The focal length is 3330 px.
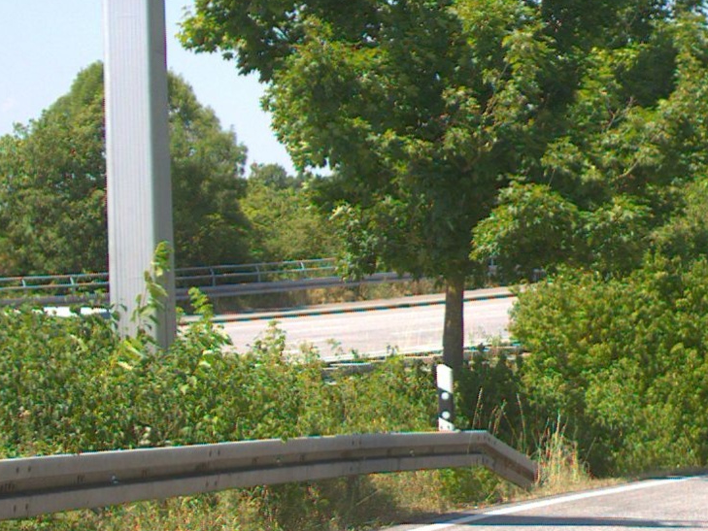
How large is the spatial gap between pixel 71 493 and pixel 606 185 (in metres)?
16.1

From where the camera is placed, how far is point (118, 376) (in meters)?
21.5

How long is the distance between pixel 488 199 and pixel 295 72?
3.23m

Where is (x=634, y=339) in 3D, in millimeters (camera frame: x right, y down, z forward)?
(3612, 945, 42807)

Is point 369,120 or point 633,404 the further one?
point 633,404

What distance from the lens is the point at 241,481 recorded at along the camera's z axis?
20.8m

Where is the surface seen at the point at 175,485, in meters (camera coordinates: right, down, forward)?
(-1.04, 1.27, 19.38)

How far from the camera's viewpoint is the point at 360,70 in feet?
108

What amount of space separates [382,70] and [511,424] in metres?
3.83

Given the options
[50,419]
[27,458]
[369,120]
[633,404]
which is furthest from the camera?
[633,404]

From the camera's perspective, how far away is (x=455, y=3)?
3318cm

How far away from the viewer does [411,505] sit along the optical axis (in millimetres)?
25454

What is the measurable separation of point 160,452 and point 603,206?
11853 millimetres

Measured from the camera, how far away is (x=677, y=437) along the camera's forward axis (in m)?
40.3

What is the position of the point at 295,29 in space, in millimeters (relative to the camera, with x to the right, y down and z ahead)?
(-622, -2498, 35608)

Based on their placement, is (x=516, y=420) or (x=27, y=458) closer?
(x=27, y=458)

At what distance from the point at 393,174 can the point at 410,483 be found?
9.05 metres

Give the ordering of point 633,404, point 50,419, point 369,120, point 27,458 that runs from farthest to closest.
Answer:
point 633,404, point 369,120, point 50,419, point 27,458

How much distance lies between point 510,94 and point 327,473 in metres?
12.2

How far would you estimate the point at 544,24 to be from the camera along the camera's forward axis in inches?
1298

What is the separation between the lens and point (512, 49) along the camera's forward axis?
107 ft

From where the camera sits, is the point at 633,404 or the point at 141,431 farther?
the point at 633,404

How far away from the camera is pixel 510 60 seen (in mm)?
32791
